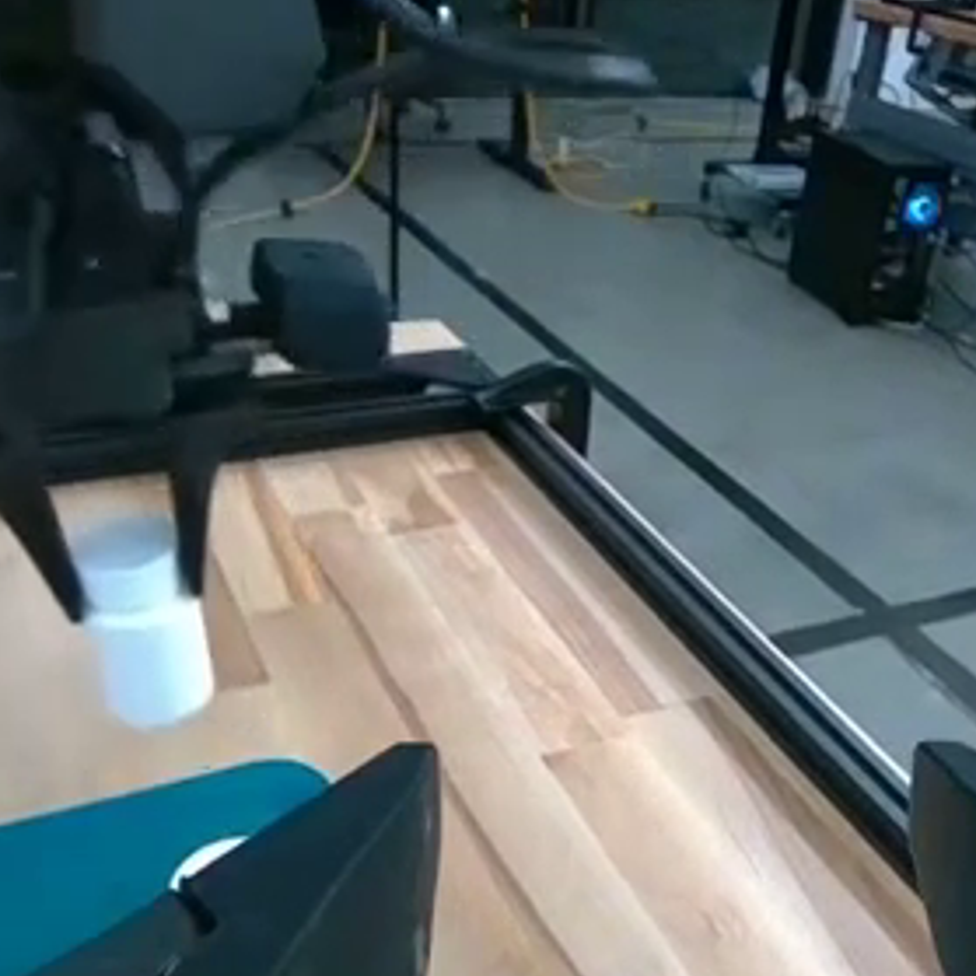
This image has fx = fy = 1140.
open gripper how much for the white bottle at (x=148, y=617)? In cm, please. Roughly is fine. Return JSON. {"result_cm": 4}
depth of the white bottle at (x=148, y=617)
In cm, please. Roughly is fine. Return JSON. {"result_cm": 38}
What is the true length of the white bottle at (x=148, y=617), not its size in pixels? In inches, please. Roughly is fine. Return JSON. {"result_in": 3}
